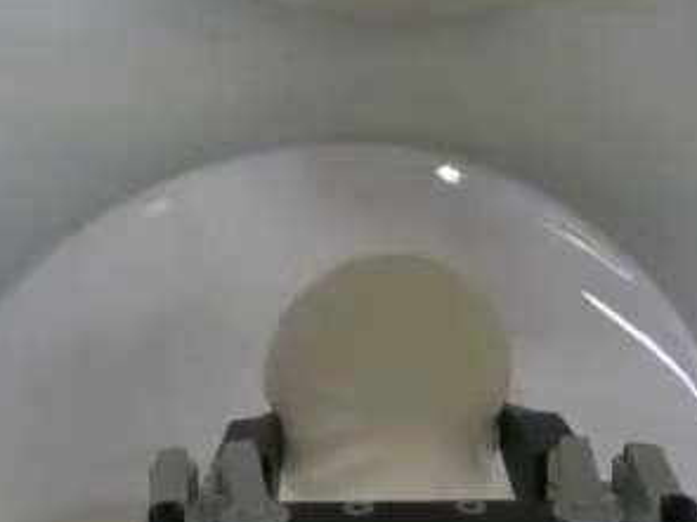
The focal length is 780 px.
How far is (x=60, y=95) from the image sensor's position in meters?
0.28

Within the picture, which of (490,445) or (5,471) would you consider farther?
(5,471)

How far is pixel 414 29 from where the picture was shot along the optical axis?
298 millimetres

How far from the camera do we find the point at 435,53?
299 millimetres

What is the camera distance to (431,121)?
298 millimetres

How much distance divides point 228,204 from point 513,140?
0.379 feet

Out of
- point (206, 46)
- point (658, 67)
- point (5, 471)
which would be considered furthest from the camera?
point (658, 67)

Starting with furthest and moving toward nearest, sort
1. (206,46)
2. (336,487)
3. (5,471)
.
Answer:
1. (206,46)
2. (5,471)
3. (336,487)

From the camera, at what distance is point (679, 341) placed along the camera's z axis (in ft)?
0.95

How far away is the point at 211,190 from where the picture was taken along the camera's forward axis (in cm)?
26.2

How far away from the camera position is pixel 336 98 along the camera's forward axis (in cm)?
29.3

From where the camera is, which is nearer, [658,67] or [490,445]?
[490,445]

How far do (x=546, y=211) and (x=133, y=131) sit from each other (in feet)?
0.50

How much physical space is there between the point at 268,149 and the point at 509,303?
0.11 meters

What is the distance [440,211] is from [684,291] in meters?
0.11

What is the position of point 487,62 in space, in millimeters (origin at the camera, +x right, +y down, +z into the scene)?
(55, -78, 303)

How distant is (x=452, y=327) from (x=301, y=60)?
12.4 centimetres

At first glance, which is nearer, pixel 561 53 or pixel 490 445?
pixel 490 445

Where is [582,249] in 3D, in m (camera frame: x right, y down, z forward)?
(0.086, -0.004, 0.285)

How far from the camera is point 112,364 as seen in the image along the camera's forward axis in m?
0.27

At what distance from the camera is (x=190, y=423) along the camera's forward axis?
27.5 centimetres

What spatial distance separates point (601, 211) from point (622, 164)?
0.070ft

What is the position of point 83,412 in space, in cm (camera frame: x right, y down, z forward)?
(-9.0, 5.1, 26.5)
